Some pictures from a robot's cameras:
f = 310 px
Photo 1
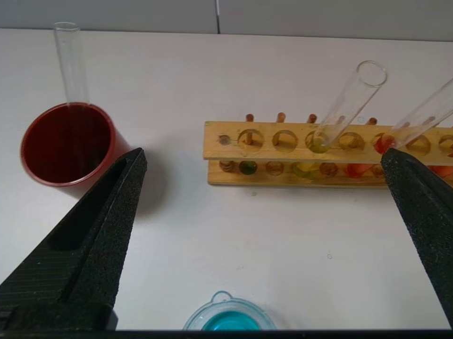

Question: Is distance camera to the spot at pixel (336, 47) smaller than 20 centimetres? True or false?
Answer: false

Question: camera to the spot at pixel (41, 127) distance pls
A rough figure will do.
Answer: 29 centimetres

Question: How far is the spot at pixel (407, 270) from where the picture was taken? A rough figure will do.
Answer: 31 centimetres

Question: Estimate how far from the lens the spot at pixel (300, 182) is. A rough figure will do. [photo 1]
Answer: 34 centimetres

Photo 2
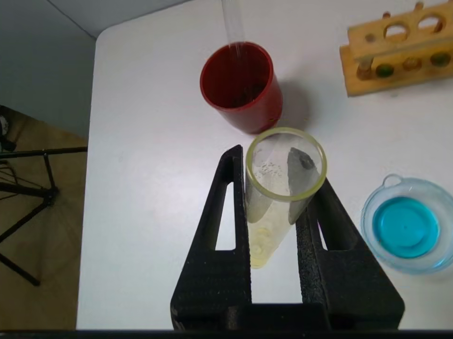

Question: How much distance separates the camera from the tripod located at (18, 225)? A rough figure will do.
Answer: 136 centimetres

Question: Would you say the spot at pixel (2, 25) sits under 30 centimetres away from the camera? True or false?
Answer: false

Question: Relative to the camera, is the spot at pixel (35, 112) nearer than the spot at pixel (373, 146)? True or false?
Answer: false

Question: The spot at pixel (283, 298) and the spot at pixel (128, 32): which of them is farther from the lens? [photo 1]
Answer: the spot at pixel (128, 32)

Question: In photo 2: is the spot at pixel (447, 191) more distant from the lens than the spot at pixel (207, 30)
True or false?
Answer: false

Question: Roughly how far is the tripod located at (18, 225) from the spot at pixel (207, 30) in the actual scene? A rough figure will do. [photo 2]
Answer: 133 centimetres

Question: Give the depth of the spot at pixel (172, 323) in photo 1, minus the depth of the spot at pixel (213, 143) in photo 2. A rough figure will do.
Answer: -12 centimetres

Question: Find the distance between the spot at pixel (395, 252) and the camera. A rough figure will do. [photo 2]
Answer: 31 centimetres

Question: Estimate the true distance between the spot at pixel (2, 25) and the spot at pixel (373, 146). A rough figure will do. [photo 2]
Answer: 62 centimetres

